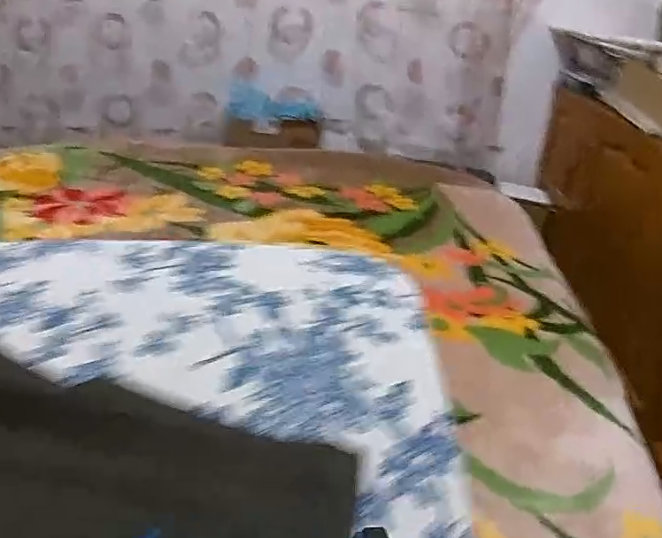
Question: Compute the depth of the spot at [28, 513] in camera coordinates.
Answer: Estimated at 19.2 cm.

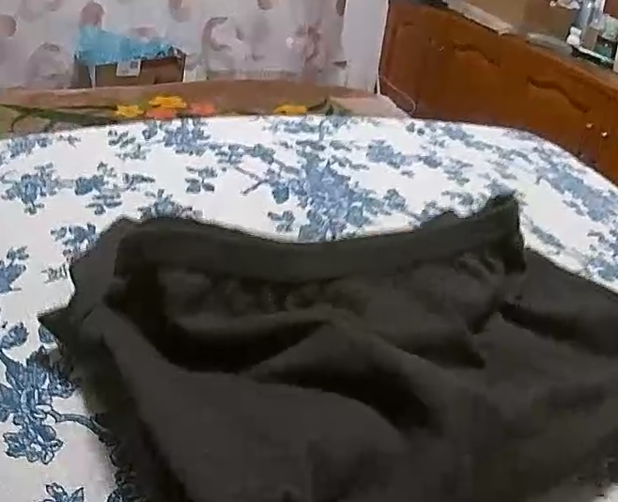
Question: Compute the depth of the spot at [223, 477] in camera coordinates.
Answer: Estimated at 11.9 cm.

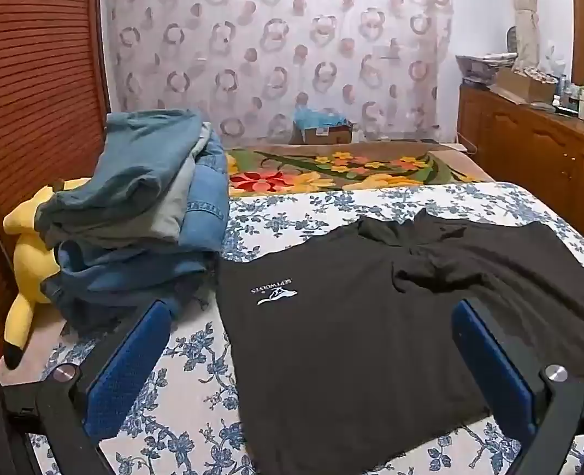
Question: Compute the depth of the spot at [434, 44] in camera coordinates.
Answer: Estimated at 171.7 cm.

